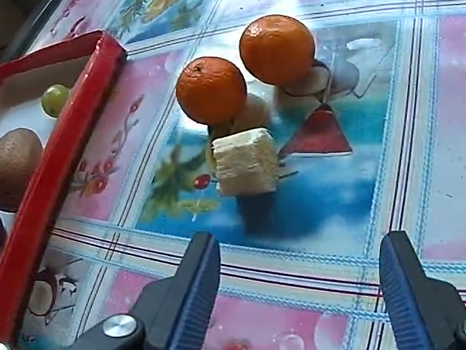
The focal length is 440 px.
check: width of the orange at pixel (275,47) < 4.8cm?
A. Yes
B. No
A. Yes
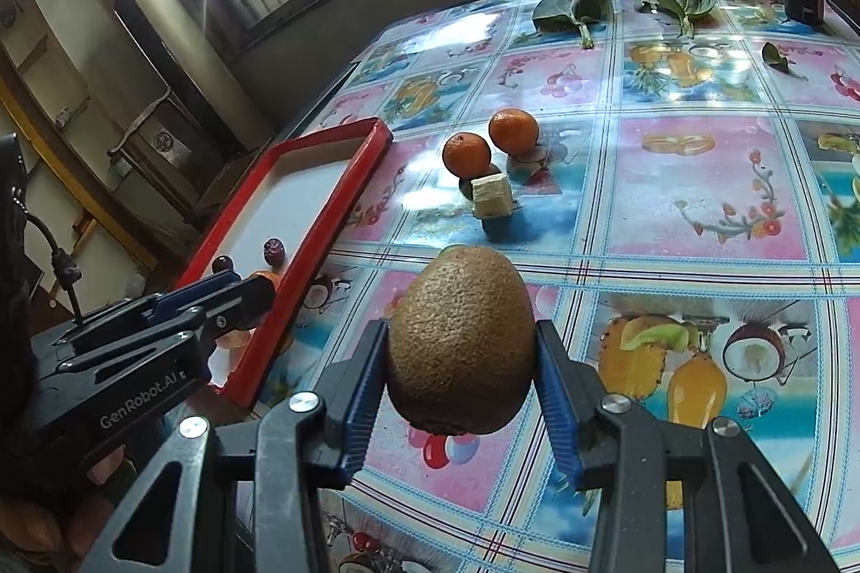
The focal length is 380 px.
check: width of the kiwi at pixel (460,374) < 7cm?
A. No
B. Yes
B. Yes
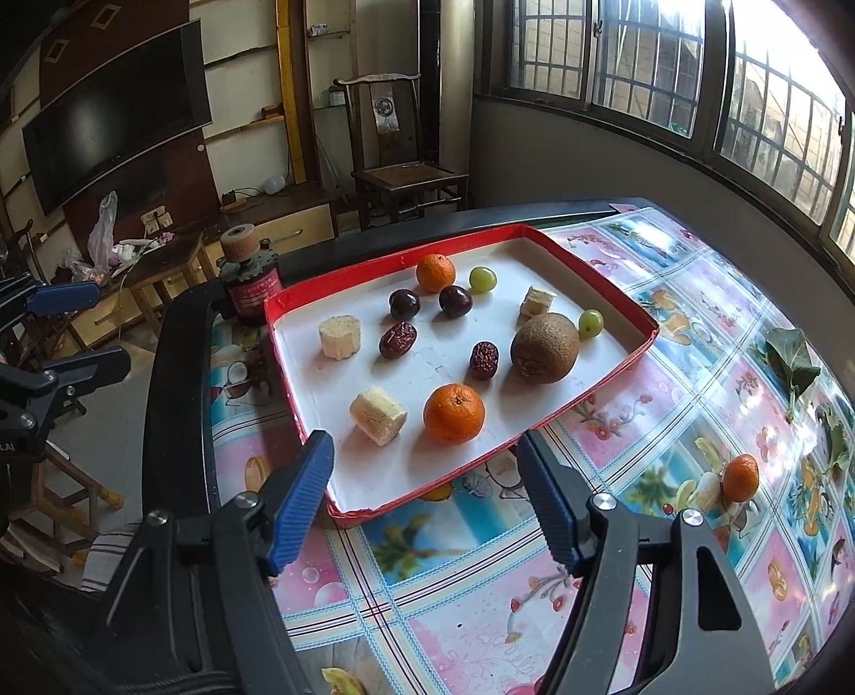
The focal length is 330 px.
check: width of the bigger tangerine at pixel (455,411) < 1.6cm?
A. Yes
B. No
B. No
